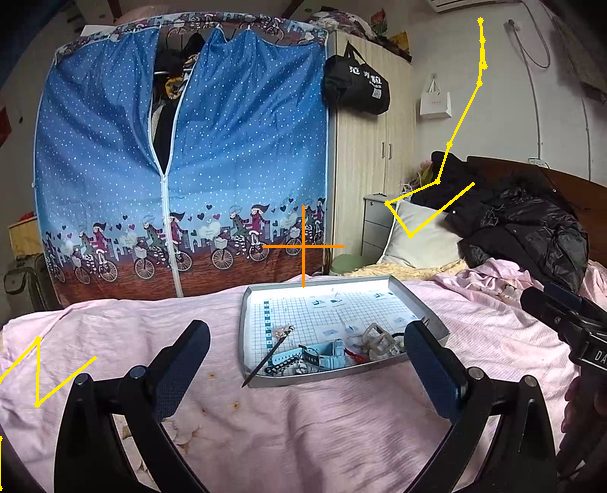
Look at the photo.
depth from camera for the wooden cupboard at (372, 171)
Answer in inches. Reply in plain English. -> Maybe 50.6 inches.
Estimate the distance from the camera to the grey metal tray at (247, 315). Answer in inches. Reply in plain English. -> The grey metal tray at (247, 315) sits about 17.3 inches away.
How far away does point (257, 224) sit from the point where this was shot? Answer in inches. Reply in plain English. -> The depth is 40.0 inches.
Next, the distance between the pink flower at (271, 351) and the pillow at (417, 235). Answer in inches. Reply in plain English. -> Close to 29.2 inches.
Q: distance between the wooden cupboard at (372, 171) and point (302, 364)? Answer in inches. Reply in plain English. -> Just about 48.5 inches.
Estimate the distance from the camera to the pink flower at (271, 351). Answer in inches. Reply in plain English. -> I'd estimate 13.1 inches.
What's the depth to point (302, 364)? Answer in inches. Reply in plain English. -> It's 13.3 inches away.
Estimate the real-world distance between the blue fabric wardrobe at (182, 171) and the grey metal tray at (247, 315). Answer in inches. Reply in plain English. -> Around 28.2 inches, point to point.
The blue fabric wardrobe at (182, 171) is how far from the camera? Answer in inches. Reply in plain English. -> 32.2 inches, roughly.
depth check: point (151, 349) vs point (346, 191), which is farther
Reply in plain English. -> Point (346, 191), by depth.
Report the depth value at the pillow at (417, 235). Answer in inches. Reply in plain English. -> 33.0 inches from the camera.
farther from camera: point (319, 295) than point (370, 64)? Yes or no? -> no
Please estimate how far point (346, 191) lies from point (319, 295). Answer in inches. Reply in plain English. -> Just about 34.8 inches.
